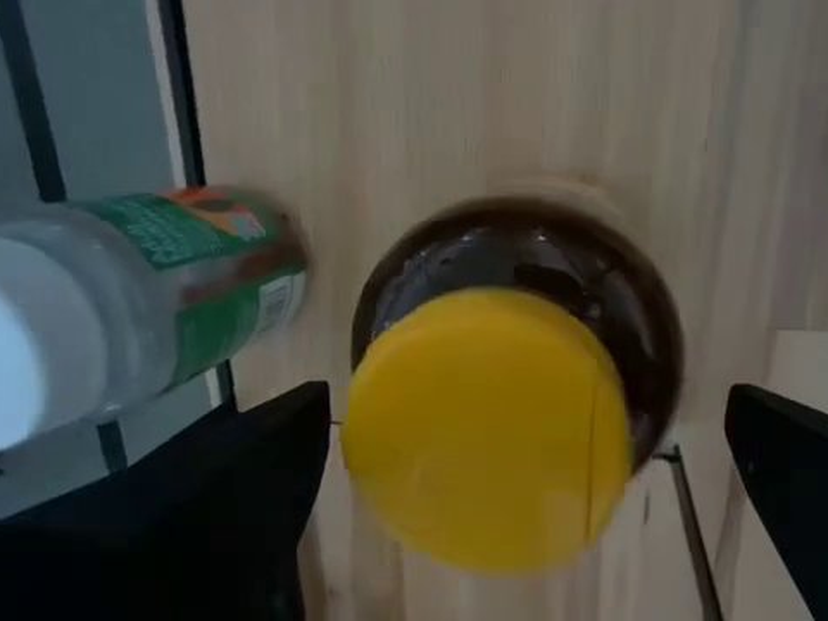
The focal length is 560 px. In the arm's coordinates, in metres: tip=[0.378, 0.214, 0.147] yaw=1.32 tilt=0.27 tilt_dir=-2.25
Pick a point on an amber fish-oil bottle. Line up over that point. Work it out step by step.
Amber fish-oil bottle: pixel (513, 406)
Going straight down, the gripper lands at: (541, 413)
Offset right in the image ≈ 0.001 m
Offset up in the image ≈ 0.014 m
Image right, in the arm's axes = (cos(yaw), sin(yaw)) = (cos(1.32), sin(1.32)) = (0.248, 0.969)
Image up, in the arm's axes = (-sin(yaw), cos(yaw)) = (-0.969, 0.248)
Move = offset right · image right + offset up · image up = 0.001 · (0.248, 0.969) + 0.014 · (-0.969, 0.248) = (-0.013, 0.004) m
New position = tip + move = (0.378, 0.214) + (-0.013, 0.004) = (0.365, 0.218) m
Length of the move = √((-0.013)² + 0.004²) = 0.014 m
Lined up to begin with (within 0.02 m)? 0.014 < 0.02, so yes
